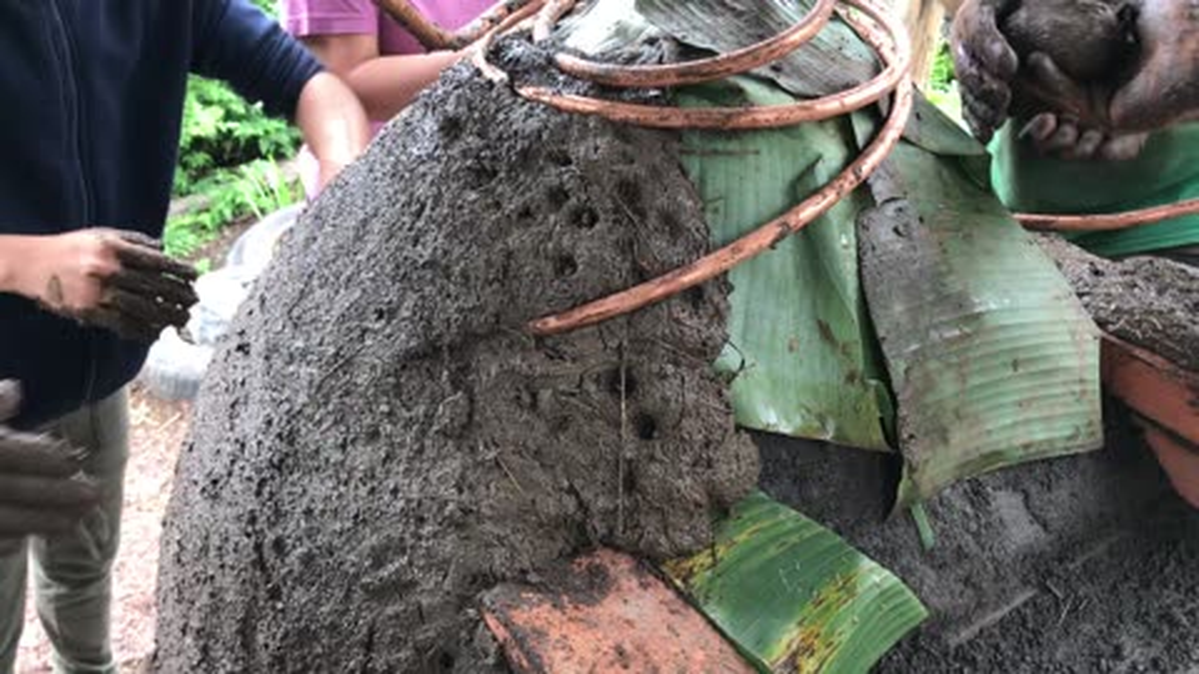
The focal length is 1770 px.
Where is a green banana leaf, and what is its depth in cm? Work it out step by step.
Position in the image: (793, 280)
Edge pixels: (743, 78), (830, 440)
Span in the image = √((830 − 743)² + (440 − 78)²) = 372 px
Real span ≈ 36.0 cm
Depth = focal length × real span ÷ span in the image = 1770 × 36.0 ÷ 372 = 171.3 cm
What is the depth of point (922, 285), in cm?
174.6
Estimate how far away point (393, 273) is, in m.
1.72
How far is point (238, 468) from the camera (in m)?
1.76
